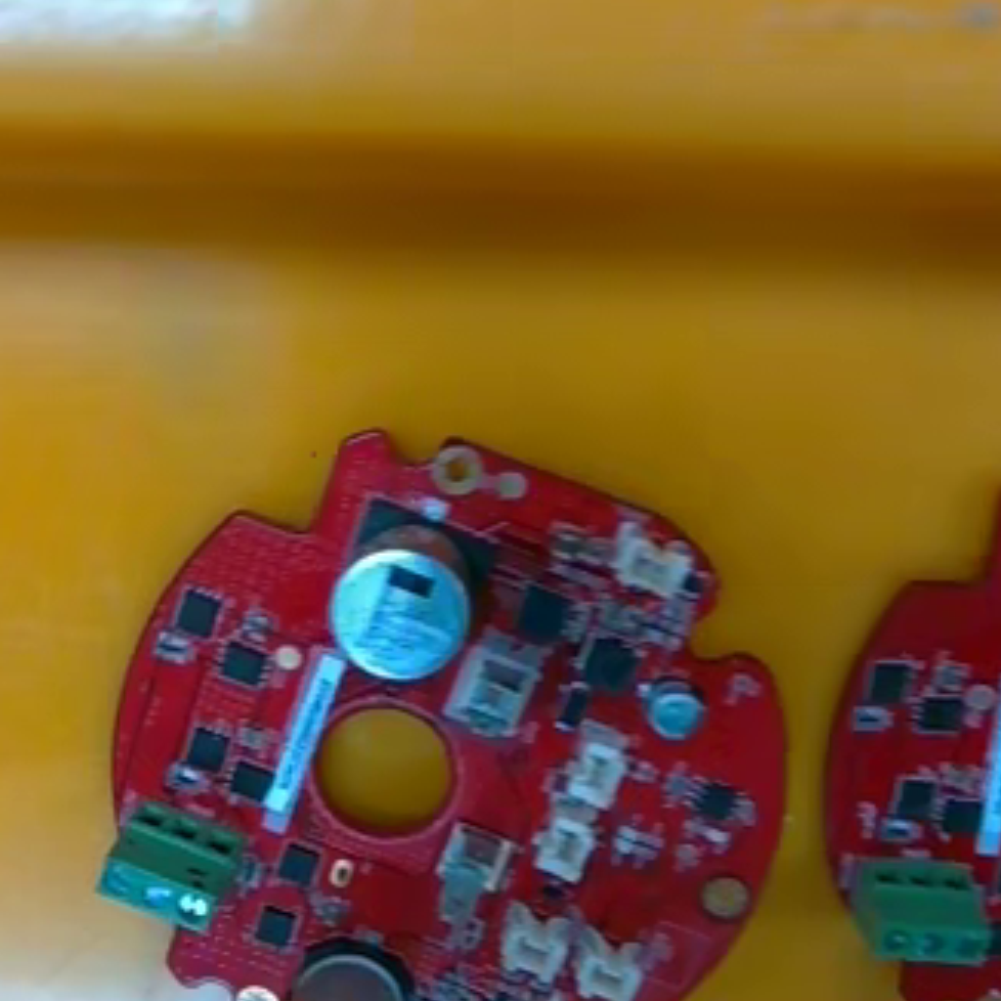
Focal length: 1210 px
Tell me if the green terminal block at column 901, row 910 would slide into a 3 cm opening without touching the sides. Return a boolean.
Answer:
true
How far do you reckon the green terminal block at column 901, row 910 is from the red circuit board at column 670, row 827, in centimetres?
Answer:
3.8 cm
